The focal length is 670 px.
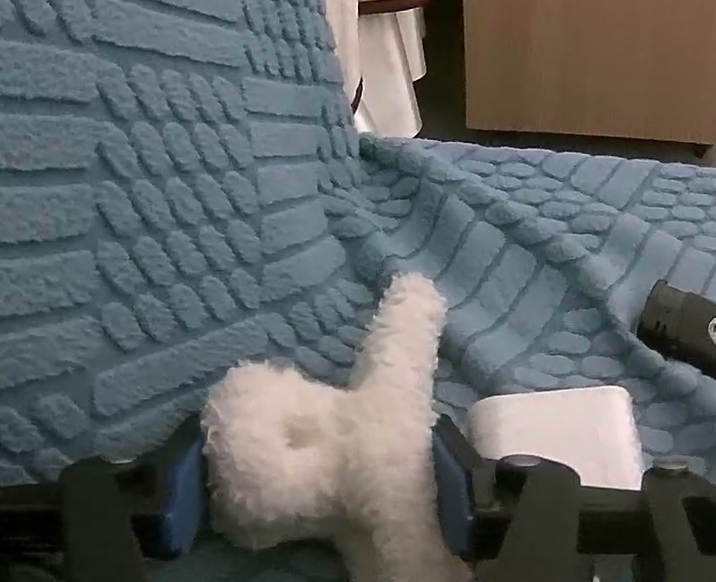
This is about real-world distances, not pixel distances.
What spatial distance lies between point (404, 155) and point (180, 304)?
13.0 centimetres

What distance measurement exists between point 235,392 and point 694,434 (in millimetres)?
126

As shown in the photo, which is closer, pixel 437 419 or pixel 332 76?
pixel 437 419

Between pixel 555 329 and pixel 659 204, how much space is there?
7.6cm

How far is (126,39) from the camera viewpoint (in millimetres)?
131

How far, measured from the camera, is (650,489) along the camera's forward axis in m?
0.092

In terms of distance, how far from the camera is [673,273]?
21.2cm

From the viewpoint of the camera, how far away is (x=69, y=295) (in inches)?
4.75

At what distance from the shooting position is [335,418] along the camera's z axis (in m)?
0.143

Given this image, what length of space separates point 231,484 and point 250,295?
0.061 meters

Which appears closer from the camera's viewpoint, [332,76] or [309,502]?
[309,502]

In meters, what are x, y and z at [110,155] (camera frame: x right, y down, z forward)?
(-0.050, -0.028, 0.129)

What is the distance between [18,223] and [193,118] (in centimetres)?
6.0

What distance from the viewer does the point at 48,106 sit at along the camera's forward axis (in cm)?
11.2

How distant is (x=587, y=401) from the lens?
0.157 meters

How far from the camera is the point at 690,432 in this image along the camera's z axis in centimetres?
17.0

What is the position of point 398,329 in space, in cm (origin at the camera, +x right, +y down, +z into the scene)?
(1.0, 0.9, 16.6)

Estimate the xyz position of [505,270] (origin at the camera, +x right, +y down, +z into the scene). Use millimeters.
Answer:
(49, -7, 221)

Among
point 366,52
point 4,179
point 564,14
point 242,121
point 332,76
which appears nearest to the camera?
point 4,179

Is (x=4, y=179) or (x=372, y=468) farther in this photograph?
(x=372, y=468)

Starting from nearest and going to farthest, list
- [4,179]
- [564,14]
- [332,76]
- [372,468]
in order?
[4,179] < [372,468] < [332,76] < [564,14]

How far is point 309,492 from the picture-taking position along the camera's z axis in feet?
0.432

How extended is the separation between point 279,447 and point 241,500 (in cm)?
1.4
